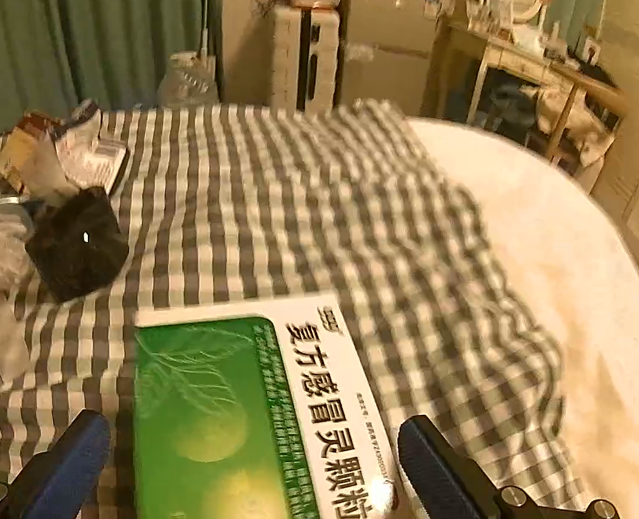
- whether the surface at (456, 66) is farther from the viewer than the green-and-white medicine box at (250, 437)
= yes
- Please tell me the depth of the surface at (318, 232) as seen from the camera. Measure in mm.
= 268
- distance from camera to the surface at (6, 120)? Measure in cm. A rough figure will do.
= 115
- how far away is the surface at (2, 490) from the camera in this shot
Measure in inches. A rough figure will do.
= 2
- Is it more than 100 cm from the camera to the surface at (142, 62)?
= yes
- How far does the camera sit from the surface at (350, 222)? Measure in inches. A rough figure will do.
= 11
